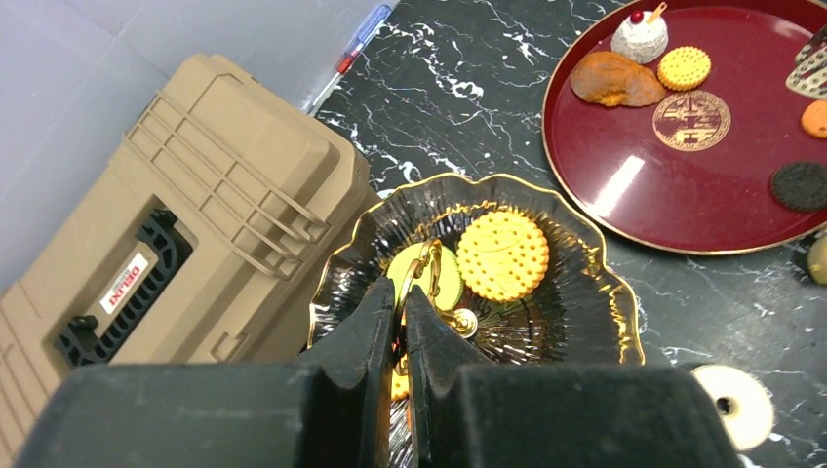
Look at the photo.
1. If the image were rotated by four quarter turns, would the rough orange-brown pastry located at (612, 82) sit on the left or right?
right
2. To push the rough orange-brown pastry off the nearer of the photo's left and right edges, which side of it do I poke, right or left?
left
